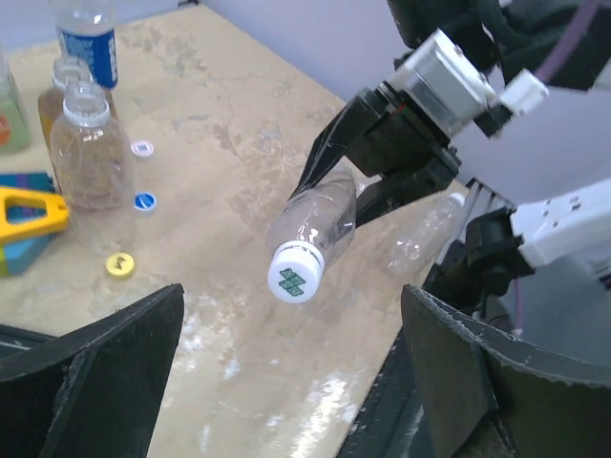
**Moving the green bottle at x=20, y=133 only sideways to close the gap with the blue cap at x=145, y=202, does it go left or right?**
right

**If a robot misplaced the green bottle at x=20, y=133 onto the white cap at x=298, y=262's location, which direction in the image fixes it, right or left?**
left

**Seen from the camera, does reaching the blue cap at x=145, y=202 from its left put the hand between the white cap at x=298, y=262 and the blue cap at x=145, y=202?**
no

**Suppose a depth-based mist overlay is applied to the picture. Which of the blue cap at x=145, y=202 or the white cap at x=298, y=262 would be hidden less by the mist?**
the white cap

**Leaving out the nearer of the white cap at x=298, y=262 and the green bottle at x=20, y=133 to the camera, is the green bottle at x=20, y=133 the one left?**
yes

